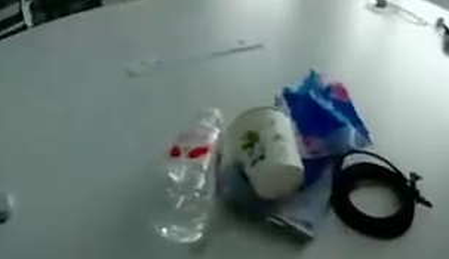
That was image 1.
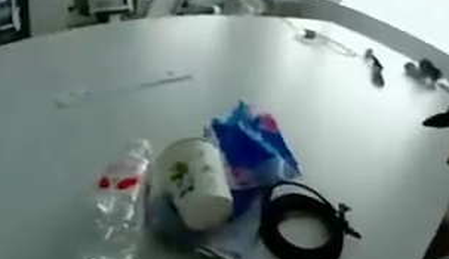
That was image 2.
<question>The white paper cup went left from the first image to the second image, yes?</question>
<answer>yes</answer>
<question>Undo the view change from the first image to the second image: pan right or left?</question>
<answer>left</answer>
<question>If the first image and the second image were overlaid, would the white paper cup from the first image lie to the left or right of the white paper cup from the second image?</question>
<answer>right</answer>
